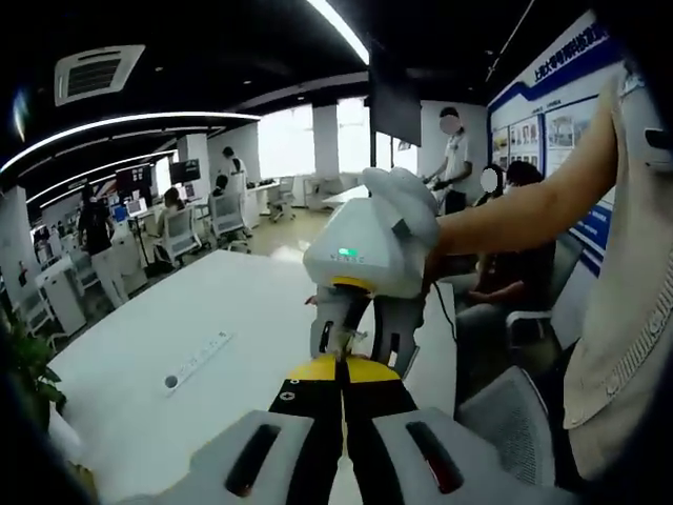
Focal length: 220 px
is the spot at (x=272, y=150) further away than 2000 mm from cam Yes
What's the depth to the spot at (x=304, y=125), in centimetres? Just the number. 461.5
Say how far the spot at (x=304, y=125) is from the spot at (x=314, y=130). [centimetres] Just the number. 32.3
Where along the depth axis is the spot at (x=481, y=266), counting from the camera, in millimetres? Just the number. 1074
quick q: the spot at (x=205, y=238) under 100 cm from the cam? No
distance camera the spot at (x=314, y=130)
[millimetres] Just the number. 4590
